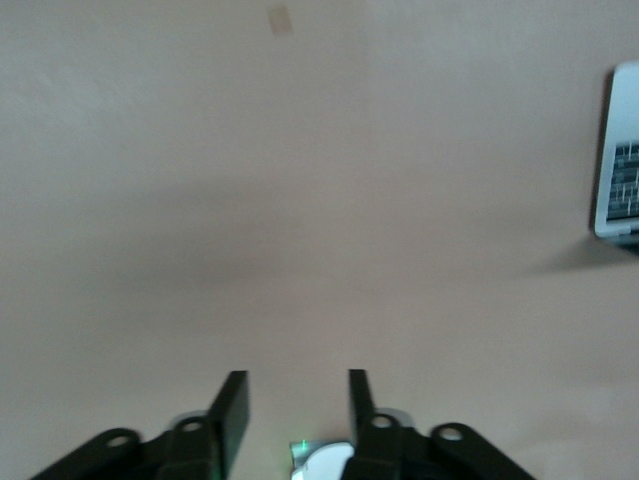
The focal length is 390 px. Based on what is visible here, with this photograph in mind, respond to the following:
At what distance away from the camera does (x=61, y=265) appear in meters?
0.552

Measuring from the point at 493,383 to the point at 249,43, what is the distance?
0.602 m

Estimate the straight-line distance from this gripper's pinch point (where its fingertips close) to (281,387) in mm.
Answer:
489

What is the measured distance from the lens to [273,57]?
17.91 inches

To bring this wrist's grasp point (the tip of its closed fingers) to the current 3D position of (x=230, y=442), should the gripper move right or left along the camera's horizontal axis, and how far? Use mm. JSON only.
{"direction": "left", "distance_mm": 23}

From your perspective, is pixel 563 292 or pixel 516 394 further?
pixel 516 394

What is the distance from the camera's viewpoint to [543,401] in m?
0.623

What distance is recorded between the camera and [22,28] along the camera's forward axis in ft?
1.469

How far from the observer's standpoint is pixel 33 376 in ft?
2.032

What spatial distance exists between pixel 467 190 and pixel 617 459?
1.851ft

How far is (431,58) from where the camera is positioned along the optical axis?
0.453 metres

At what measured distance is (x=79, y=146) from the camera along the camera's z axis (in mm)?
494

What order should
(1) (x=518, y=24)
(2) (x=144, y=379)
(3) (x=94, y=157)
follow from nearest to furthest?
(1) (x=518, y=24) < (3) (x=94, y=157) < (2) (x=144, y=379)

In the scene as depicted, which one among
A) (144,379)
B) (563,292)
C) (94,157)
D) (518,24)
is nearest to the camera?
(518,24)

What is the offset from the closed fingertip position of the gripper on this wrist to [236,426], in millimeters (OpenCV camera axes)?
(-23, 8, -15)

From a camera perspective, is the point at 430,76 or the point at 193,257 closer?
the point at 430,76

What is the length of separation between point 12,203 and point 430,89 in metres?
0.570

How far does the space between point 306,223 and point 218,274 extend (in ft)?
0.485

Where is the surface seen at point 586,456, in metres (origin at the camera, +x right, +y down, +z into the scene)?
(0.455, 0.365, 0.662)

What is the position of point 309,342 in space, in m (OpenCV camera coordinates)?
(-0.021, 0.149, 0.590)

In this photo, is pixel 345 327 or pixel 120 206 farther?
pixel 345 327

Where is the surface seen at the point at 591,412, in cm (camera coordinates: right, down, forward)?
(44.2, 27.6, 63.0)

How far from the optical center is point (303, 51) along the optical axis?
0.452 metres

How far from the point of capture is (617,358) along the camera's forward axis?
1.946 feet

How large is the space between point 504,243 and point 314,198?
0.885 ft

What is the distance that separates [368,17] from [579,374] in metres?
0.606

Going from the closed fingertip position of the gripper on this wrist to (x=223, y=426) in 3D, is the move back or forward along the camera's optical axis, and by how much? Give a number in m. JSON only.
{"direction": "back", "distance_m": 0.038}
